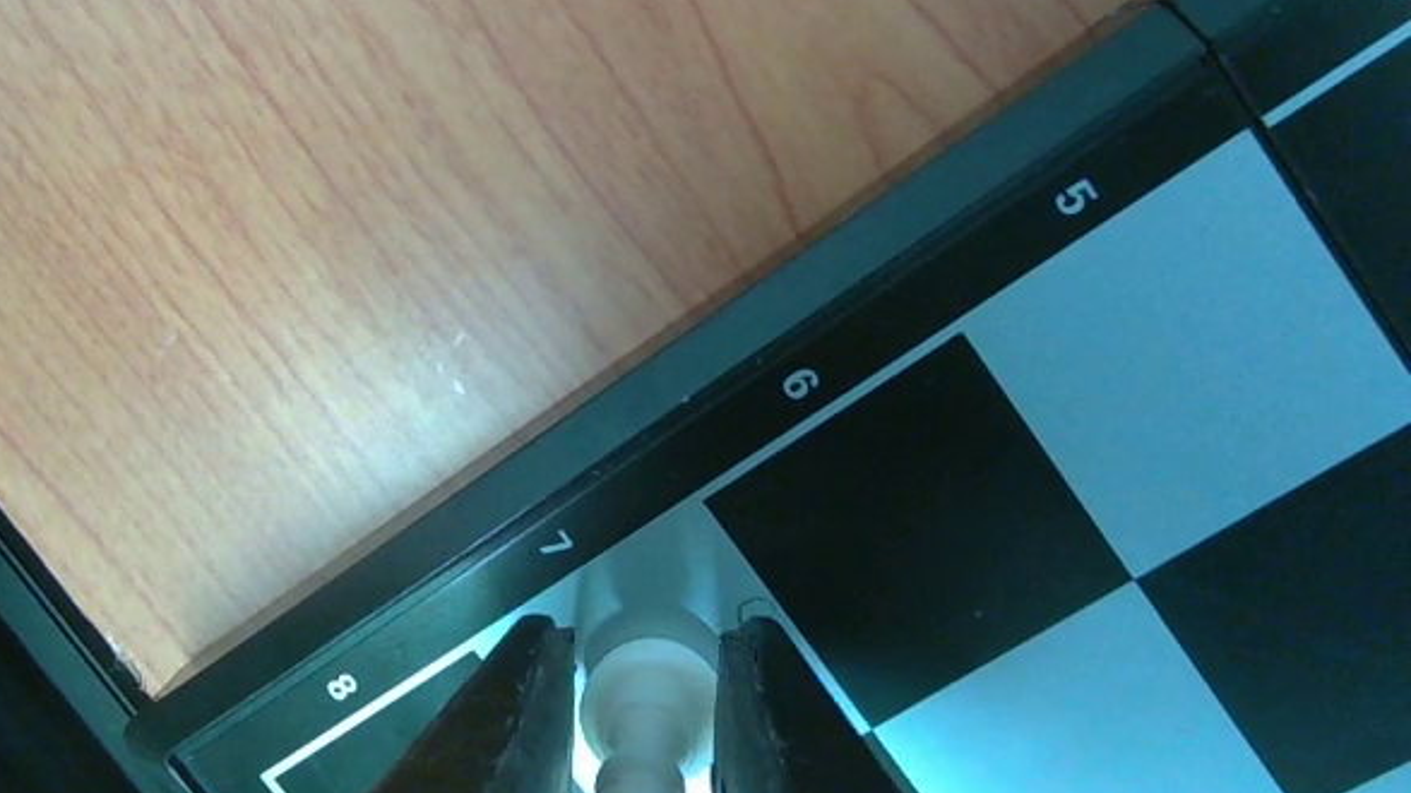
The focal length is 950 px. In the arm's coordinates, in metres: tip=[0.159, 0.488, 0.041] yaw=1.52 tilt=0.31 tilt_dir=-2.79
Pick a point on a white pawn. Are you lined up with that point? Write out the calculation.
White pawn: at (647, 724)
Going straight down, the gripper lands at: (653, 668)
Offset right in the image ≈ 0.000 m
Offset up in the image ≈ -0.003 m
Image right, in the arm's axes = (cos(yaw), sin(yaw)) = (cos(1.52), sin(1.52)) = (0.051, 0.999)
Image up, in the arm's axes = (-sin(yaw), cos(yaw)) = (-0.999, 0.051)
Move = offset right * image right + offset up * image up = 0.000 * (0.051, 0.999) + (-0.003) * (-0.999, 0.051) = (0.003, 0.000) m
Goal = tip + move = (0.159, 0.488) + (0.003, 0.000) = (0.162, 0.488) m
Distance to move = sqrt(0.003^2 + 0.000^2) = 0.003 m
Lined up (within 0.02 m)? 0.003 < 0.02, so yes
